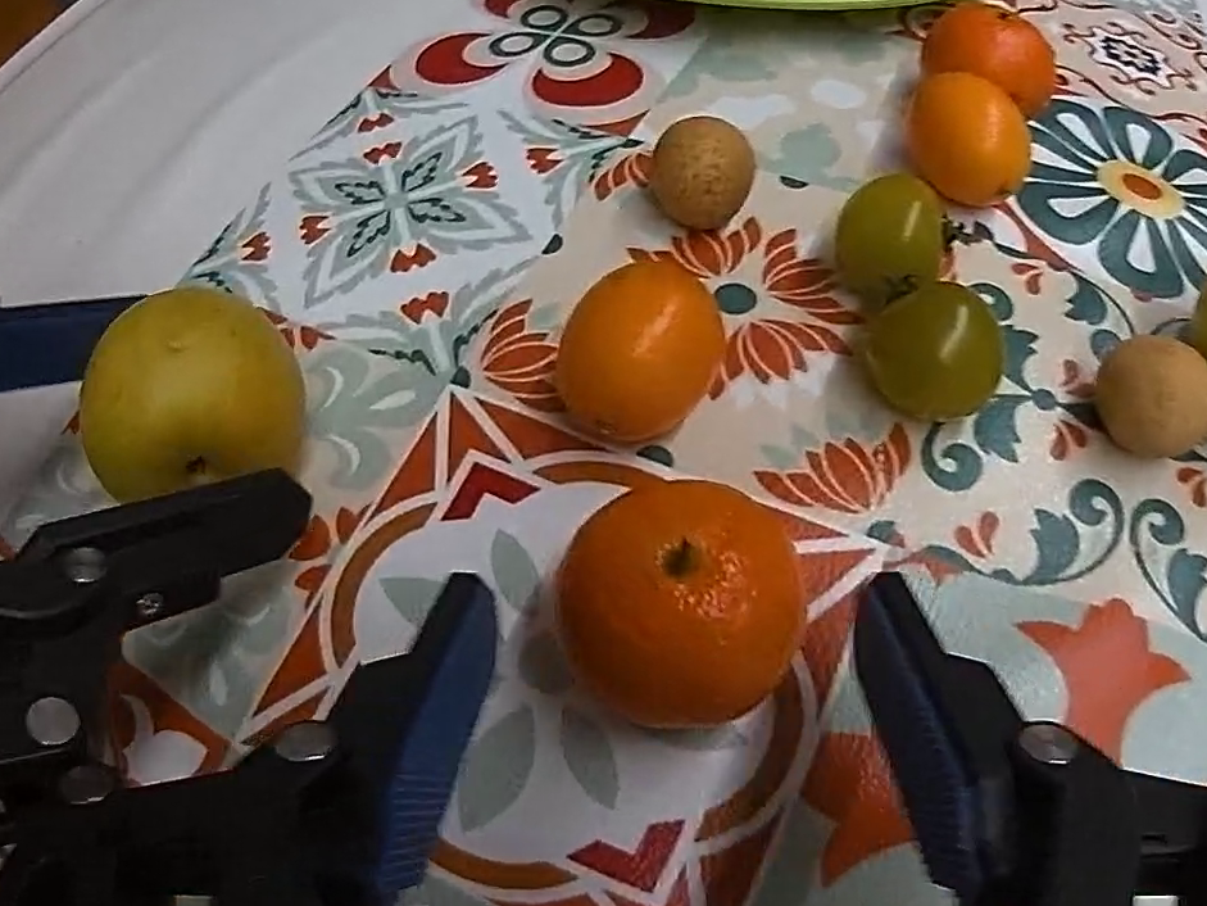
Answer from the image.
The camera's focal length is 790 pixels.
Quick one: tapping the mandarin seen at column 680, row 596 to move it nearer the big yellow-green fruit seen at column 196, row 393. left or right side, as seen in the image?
right
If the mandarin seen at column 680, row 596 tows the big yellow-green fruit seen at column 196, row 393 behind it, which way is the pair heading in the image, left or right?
right
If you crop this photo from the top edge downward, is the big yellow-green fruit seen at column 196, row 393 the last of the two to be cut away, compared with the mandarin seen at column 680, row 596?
no
